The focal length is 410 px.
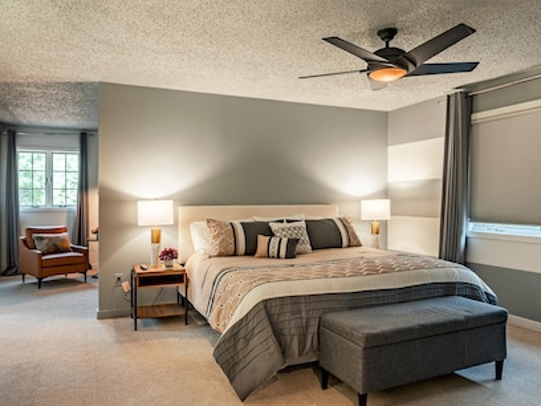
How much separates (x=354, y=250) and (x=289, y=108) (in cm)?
208

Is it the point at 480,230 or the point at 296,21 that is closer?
the point at 296,21

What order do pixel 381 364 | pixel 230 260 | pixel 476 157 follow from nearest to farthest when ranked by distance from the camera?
pixel 381 364, pixel 230 260, pixel 476 157

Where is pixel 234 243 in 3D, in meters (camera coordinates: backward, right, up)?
(-4.31, -0.38, -0.42)

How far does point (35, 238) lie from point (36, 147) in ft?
6.83

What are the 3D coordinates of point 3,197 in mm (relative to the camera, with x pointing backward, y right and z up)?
(-6997, -4517, 103)

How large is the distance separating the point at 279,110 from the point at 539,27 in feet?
9.75

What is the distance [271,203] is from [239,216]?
511mm

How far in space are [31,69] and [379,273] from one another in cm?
385

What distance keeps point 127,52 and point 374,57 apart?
2.15 metres

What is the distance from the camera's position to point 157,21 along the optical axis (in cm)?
302

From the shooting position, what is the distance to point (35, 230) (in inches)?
251

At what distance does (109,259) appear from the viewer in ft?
15.0

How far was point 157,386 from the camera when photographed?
9.46 ft

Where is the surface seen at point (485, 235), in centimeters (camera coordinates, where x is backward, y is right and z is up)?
(-464, 240, -36)

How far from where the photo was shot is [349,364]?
102 inches

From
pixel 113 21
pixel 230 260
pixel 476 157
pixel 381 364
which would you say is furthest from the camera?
pixel 476 157

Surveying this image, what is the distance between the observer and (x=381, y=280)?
3.19 metres

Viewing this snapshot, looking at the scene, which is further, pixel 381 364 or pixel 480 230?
pixel 480 230

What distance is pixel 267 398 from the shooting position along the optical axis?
273cm

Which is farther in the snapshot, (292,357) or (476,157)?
(476,157)

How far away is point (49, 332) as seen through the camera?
13.2 ft

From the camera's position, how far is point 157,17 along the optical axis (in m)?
2.95
